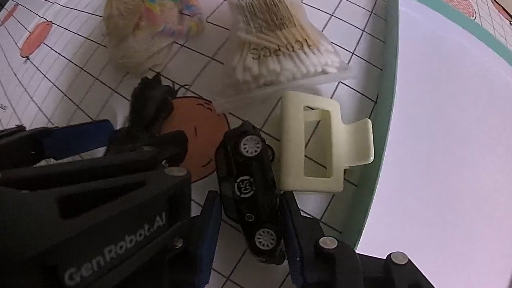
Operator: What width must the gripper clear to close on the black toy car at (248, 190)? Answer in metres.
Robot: 0.027 metres
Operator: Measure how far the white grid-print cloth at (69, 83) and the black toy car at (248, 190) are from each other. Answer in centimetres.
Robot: 20.7 centimetres
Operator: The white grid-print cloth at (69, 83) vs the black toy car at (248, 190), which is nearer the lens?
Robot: the black toy car
